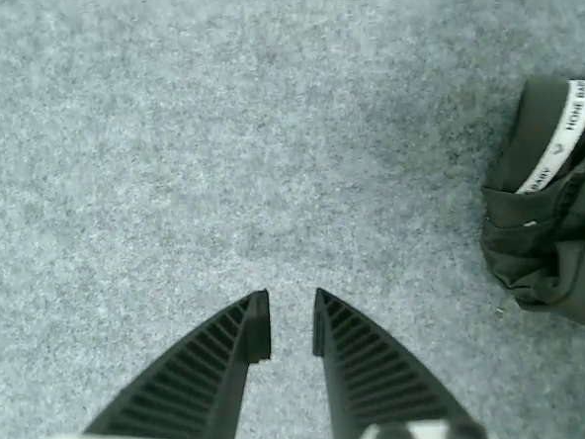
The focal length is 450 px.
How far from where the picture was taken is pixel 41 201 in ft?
0.868

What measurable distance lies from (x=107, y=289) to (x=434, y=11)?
23.7cm

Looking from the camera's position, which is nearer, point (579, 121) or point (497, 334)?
point (579, 121)

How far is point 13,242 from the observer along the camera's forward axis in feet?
0.877

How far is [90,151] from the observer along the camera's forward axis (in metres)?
0.261

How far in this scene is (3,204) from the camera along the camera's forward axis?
26.7cm

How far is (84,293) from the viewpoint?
0.263 m

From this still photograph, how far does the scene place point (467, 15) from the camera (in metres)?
0.234

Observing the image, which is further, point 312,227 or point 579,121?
point 312,227

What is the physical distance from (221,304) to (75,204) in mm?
104

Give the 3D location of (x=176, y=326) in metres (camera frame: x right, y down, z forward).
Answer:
(-0.067, 0.062, 0.257)

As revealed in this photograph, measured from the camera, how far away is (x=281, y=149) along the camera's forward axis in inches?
9.73

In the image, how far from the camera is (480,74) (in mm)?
234

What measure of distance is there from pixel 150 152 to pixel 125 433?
201 millimetres

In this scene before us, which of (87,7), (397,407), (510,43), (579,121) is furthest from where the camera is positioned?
(87,7)

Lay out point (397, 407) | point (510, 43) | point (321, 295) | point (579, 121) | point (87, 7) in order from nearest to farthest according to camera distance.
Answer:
point (397, 407)
point (321, 295)
point (579, 121)
point (510, 43)
point (87, 7)

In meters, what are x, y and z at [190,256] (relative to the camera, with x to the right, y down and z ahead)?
(-0.058, 0.021, 0.254)

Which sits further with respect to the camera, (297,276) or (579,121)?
(297,276)

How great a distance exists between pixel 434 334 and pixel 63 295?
0.702 feet

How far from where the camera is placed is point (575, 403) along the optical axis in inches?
9.17

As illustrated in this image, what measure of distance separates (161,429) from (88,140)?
220 mm

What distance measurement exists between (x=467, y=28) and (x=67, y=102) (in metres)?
0.225

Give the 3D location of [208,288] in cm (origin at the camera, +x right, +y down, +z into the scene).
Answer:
(-4.8, 3.9, 25.4)
